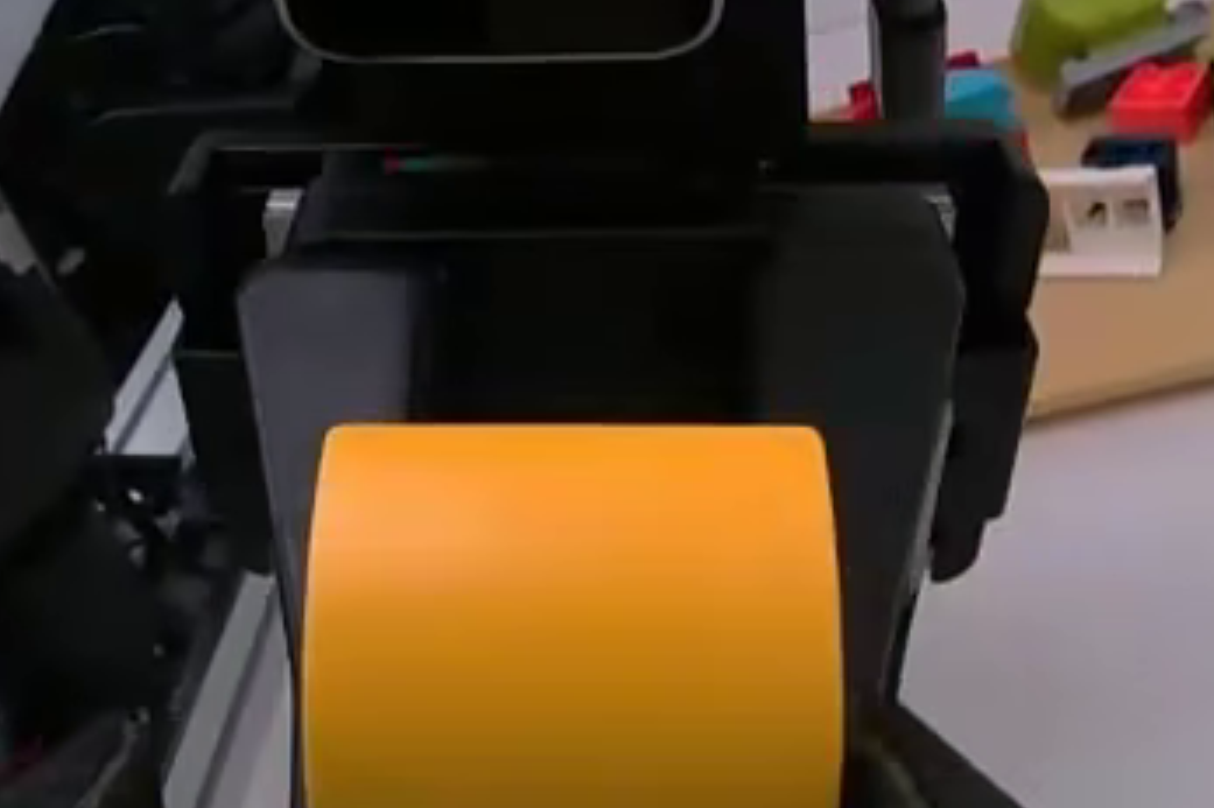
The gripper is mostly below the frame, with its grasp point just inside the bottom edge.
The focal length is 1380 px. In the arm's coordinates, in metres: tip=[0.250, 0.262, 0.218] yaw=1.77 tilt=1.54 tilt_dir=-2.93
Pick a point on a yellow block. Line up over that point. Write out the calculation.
Yellow block: at (572, 627)
Going straight down, the gripper lands at: (504, 778)
Offset right in the picture ~ 0.011 m
Offset up in the picture ~ -0.007 m, after correcting for the viewing angle (in raw pixels, the point is above the landing spot)
Picture right, in the arm's axes = (cos(yaw), sin(yaw)) = (cos(1.77), sin(1.77)) = (-0.198, 0.980)
Picture up, in the arm's axes = (-sin(yaw), cos(yaw)) = (-0.980, -0.198)
Move = offset right * picture right + offset up * picture up = 0.011 * (-0.198, 0.980) + (-0.007) * (-0.980, -0.198) = (0.005, 0.012) m
New position = tip + move = (0.250, 0.262) + (0.005, 0.012) = (0.255, 0.274) m
Distance to move = sqrt(0.005**2 + 0.012**2) = 0.013 m
Lined up before the move (within 0.02 m)? 0.013 < 0.02, so yes
